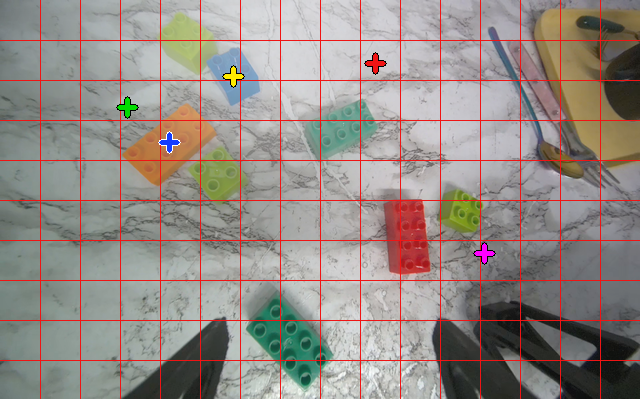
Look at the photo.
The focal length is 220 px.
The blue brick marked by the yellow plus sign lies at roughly 18.5 cm from the camera.
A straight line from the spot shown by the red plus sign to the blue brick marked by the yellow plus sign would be 14.9 cm long.
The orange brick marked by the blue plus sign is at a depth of 18.0 cm.
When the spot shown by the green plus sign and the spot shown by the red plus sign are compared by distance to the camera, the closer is the spot shown by the green plus sign.
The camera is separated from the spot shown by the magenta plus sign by 23.8 cm.
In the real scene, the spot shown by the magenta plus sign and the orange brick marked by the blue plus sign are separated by 31.4 cm, point to point.
